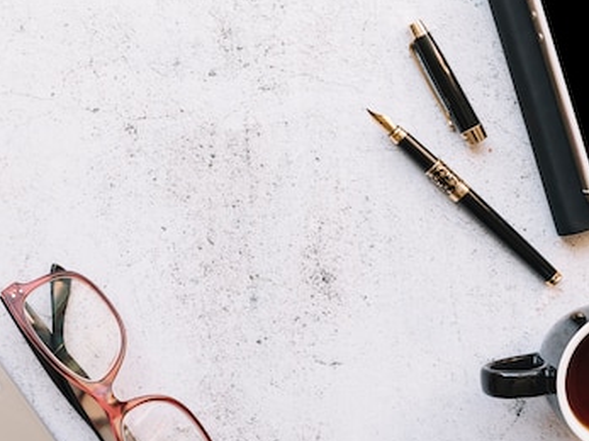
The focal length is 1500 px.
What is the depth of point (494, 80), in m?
0.693
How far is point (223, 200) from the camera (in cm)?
69.2
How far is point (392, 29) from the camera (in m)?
0.694
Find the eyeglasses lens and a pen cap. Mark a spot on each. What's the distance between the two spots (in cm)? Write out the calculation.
Eyeglasses lens: pixel (77, 326), depth ≈ 69.2 cm
Pen cap: pixel (445, 85), depth ≈ 68.7 cm
Gap across the image ≈ 20.2 cm
Depth gap = 69.2 − 68.7 = 0.5 cm
Total distance = √(gap across the image² + depth gap²) = √(20.2² + 0.5²) = 20.2 cm
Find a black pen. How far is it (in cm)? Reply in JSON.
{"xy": [467, 199], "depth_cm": 68.6}
